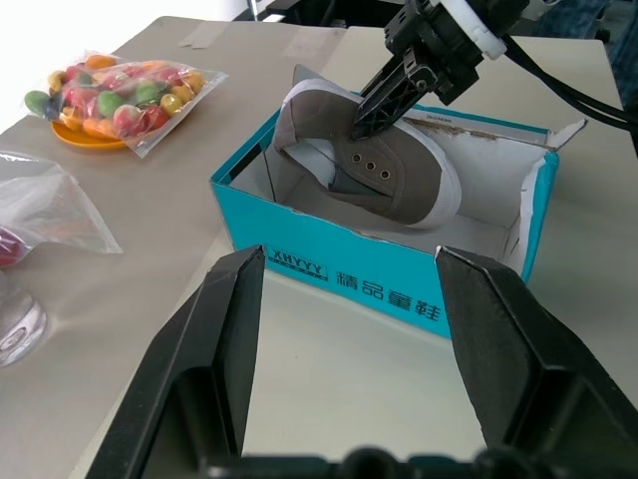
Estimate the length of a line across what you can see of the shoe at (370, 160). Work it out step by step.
Real size ≈ 13.1 cm
Opposite edges: (280, 112), (458, 207)
Size in the image = √((458 - 280)² + (207 - 112)²) = 202 px
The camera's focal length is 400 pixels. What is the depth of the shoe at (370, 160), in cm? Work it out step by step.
Distance = focal length · real size / size in the image = 400 · 13.1 / 202 = 25.9 cm
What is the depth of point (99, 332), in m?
0.287
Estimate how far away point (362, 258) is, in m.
0.230
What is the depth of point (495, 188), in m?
0.267
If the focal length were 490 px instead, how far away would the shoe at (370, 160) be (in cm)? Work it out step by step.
Distance = focal length · real size / size in the image = 490 · 13.1 / 202 = 31.8 cm
